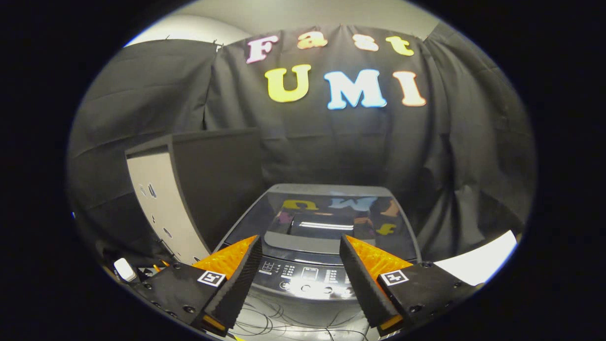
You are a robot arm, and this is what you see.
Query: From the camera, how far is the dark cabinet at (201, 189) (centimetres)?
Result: Its depth is about 26.7 centimetres.
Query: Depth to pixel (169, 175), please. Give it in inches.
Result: Roughly 9.0 inches from the viewpoint.
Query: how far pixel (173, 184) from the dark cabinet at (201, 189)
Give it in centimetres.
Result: roughly 5.9 centimetres
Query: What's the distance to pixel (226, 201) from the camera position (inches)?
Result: Roughly 13.3 inches from the viewpoint.
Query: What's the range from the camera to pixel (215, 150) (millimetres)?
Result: Around 308 millimetres.
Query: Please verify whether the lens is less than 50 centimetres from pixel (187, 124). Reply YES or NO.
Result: NO.
